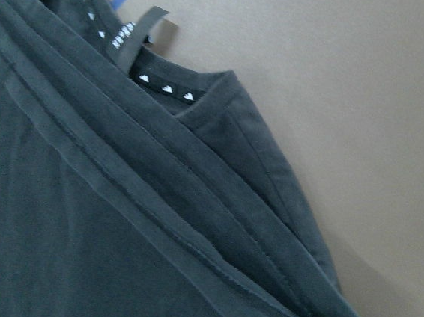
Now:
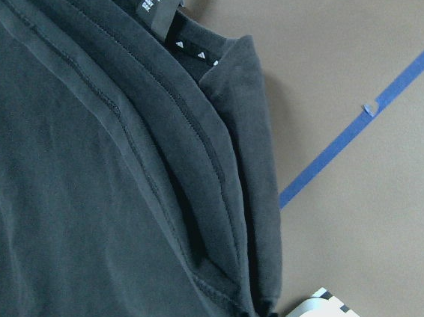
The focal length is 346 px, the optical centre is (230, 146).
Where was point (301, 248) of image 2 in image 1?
out of view
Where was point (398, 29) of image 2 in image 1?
out of view
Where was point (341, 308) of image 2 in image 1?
out of view
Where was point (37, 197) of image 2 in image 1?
out of view
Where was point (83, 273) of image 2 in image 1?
out of view
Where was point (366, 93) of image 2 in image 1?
out of view
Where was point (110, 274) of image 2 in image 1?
out of view
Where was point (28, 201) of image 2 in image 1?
out of view
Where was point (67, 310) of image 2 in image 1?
out of view
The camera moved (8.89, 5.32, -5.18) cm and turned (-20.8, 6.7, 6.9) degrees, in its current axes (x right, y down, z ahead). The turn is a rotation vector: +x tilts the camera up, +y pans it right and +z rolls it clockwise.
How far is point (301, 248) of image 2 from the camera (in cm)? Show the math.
Same point in image 1: out of view, so can't triangulate
Depth by eye: about 29.7 cm
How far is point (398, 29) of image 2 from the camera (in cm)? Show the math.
Same point in image 1: out of view, so can't triangulate
Depth by eye: about 24.4 cm
